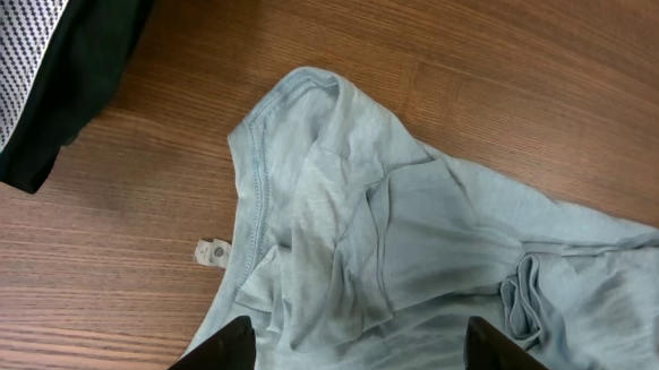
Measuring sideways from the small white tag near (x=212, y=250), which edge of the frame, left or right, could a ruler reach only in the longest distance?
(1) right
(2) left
(1) right
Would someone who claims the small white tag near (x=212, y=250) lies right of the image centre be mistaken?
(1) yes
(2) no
(1) yes
